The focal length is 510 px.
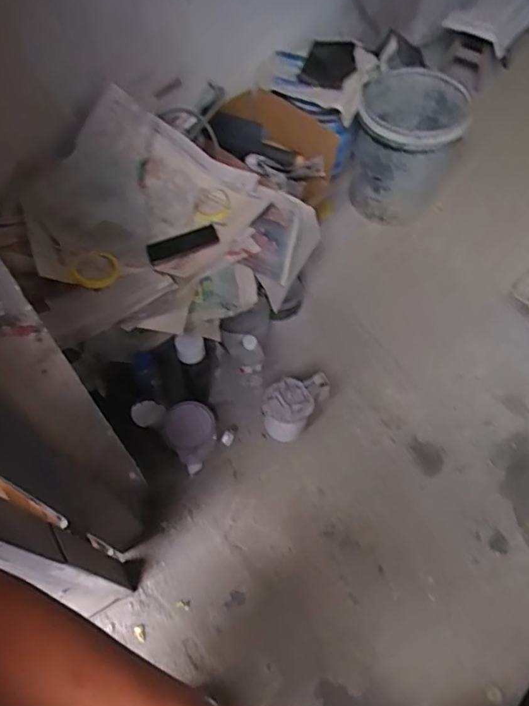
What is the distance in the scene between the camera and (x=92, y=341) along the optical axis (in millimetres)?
1061

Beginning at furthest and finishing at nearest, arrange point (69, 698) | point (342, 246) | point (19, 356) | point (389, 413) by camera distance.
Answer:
point (342, 246)
point (389, 413)
point (19, 356)
point (69, 698)

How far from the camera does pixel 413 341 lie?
1.521 m

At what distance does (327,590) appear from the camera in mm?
1136

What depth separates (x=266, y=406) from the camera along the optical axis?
1206 millimetres

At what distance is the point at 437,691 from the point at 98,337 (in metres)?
0.998

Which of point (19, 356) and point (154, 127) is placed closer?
point (19, 356)

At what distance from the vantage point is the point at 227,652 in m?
1.083

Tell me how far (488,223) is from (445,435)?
86.0 centimetres

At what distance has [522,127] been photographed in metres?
1.850

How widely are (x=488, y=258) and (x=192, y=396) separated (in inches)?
42.47

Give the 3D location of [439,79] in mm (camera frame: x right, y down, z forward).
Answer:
(552, -864, 1613)

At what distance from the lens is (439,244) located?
1.684 metres

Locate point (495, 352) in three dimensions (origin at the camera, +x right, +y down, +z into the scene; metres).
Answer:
(0.682, -0.001, 1.521)

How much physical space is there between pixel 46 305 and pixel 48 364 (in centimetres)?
36.3

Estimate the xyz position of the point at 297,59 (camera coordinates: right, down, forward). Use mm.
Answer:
(107, -950, 1639)

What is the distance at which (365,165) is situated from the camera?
61.69 inches

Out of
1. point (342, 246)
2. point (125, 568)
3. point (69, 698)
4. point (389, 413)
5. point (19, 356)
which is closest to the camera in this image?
point (69, 698)

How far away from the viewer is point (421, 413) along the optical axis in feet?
4.508

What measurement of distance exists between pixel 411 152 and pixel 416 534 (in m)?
1.026

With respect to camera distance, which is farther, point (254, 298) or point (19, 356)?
point (254, 298)

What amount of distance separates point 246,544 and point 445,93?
1450 mm

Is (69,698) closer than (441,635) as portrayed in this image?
Yes
